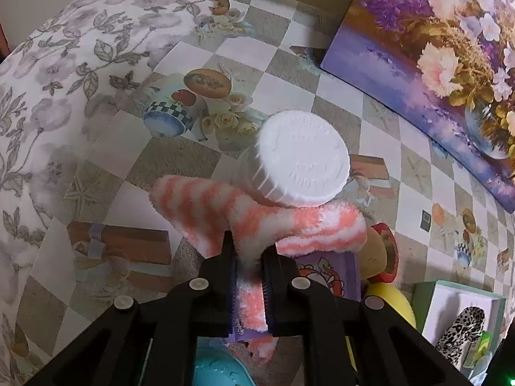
Grasp planning: width of the white bottle?
4.7 cm
What distance separates the flower painting at pixel (419, 36) from the white bottle at pixel (297, 164)?
28.1 cm
what is distance of the white bottle to the camera
10.9 cm
